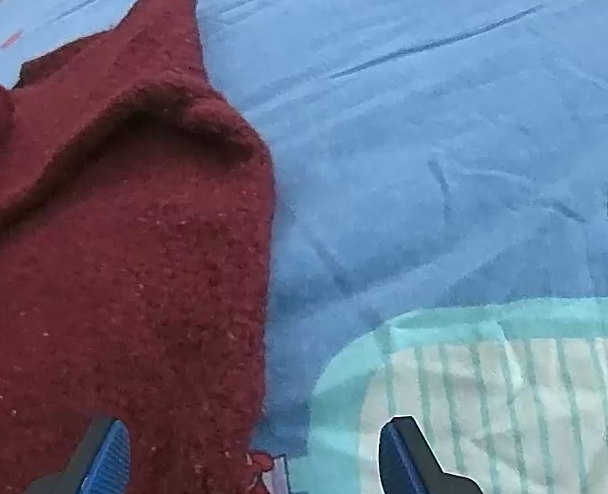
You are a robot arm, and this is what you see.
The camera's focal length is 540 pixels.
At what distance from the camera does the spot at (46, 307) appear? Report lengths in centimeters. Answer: around 21.1 cm
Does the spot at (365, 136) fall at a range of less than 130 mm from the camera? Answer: nope
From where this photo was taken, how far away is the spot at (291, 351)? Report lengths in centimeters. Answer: around 17.1 cm
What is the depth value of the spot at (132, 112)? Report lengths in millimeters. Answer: around 254 mm
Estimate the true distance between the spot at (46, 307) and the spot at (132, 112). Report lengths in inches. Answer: around 4.1 in
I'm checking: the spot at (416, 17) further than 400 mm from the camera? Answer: nope
